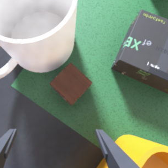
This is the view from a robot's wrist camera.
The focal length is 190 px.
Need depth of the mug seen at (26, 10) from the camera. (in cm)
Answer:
~23.9 cm
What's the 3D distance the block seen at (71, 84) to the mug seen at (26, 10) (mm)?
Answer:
~120 mm
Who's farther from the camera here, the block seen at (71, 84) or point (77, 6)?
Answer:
point (77, 6)
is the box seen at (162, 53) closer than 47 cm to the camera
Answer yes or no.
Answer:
yes
